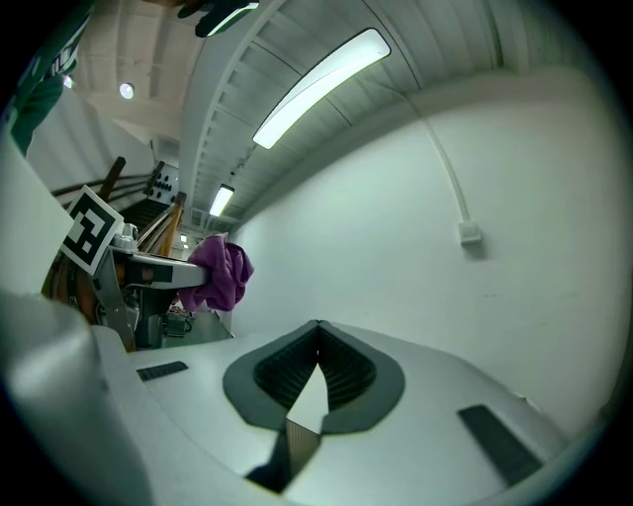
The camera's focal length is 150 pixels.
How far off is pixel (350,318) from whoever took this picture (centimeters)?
About 79 cm

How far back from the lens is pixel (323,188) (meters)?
About 1.22 m

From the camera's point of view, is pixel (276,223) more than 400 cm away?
No

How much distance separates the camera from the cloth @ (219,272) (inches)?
About 7 in

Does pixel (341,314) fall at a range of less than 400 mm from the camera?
No

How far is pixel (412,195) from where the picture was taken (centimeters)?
About 68 cm

